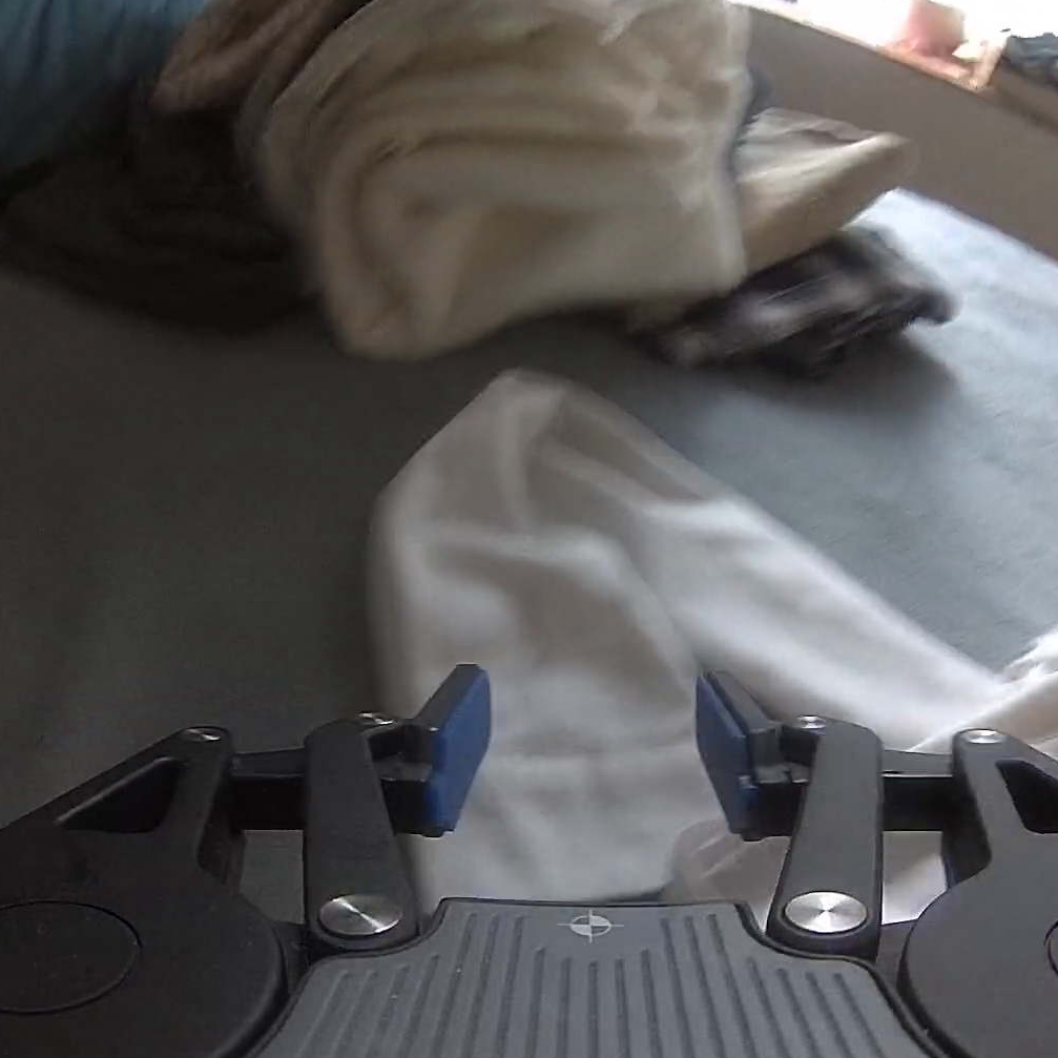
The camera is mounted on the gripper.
Moving the plaid garment at (797, 315) toward the white garment at (546, 543): is that a move to the left or to the right in this view?
[A] right
[B] left
[B]
The plaid garment at (797, 315) is the target. Does the white garment at (546, 543) need to go farther from the camera or closer to it to reach it? Choose one.
[A] closer
[B] farther
[B]
Toward the plaid garment at (797, 315), does the white garment at (546, 543) need to move up or down in the image?
[A] up
[B] down
[A]
